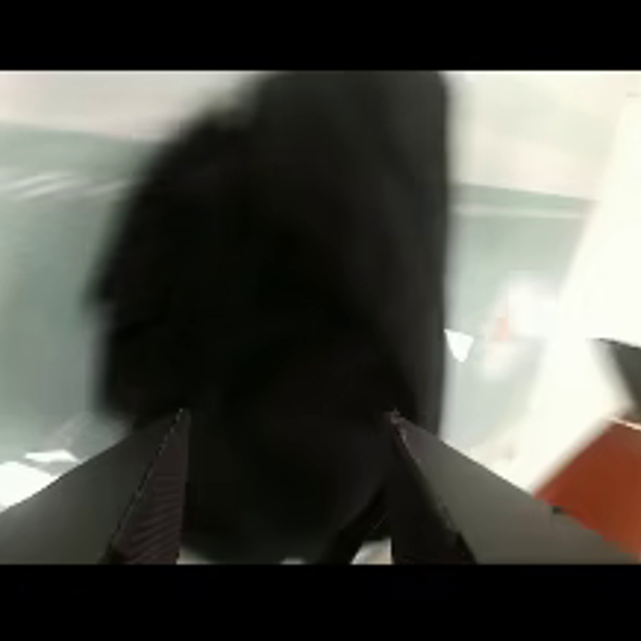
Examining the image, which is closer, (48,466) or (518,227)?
(48,466)

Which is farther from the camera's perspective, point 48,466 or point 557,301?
point 557,301

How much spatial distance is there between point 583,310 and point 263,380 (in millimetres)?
649

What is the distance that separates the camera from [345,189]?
0.378m

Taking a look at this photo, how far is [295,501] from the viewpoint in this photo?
1.110ft

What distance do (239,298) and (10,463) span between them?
0.404 feet

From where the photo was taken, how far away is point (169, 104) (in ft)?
0.909

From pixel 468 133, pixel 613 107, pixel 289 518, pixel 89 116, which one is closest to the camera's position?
pixel 89 116

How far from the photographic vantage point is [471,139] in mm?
498

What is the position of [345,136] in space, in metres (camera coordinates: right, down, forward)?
(0.013, -0.097, 0.373)

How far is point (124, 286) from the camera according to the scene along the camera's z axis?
0.285m

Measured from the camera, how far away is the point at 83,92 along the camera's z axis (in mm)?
246

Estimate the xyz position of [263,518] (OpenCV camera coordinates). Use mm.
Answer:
(-27, 94, 333)

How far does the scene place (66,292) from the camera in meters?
0.263

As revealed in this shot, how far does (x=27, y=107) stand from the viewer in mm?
232

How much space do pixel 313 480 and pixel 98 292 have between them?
0.456 feet

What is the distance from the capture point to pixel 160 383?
308 mm

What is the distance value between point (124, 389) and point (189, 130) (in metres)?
0.112

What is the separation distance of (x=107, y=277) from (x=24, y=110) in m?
0.071

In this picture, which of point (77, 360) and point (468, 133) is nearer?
point (77, 360)

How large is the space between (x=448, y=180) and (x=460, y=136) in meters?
0.030

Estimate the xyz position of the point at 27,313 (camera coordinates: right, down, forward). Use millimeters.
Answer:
(-106, -3, 252)

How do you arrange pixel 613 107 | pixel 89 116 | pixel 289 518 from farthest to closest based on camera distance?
pixel 613 107 → pixel 289 518 → pixel 89 116
